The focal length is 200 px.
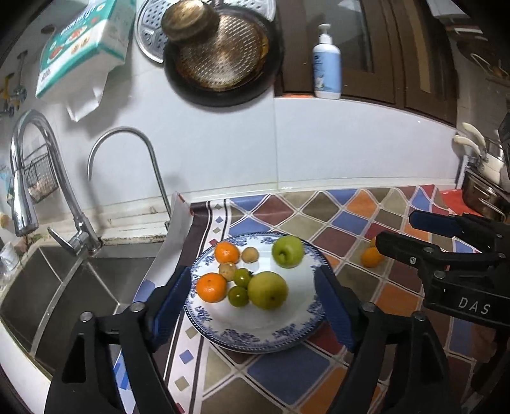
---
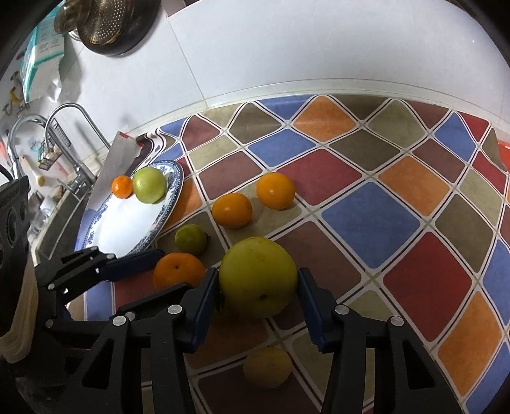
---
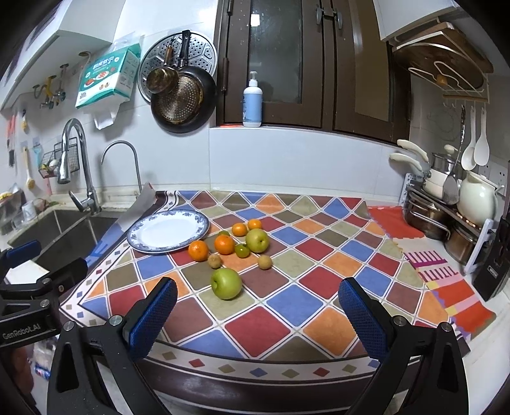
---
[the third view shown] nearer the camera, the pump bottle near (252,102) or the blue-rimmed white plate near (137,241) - the blue-rimmed white plate
